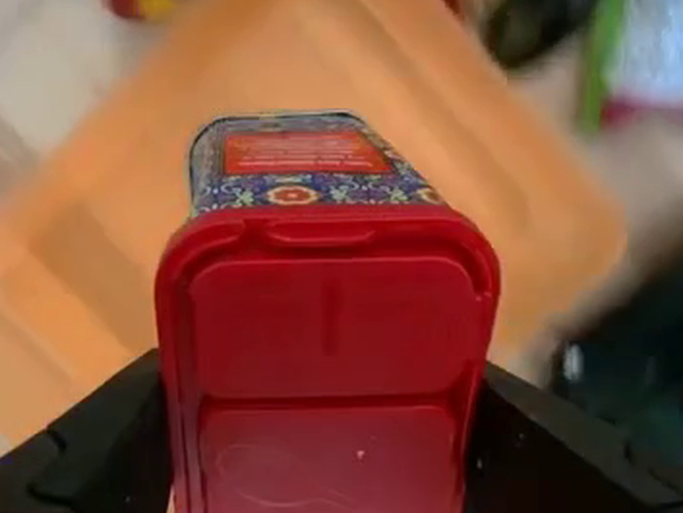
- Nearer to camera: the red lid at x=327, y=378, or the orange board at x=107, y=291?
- the red lid
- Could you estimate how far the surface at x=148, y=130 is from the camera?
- Looks like 299 mm.
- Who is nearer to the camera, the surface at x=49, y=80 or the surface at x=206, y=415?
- The surface at x=206, y=415, it seems.
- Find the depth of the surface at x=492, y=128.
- Around 313 mm.
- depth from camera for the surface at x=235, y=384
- That's 84 mm.
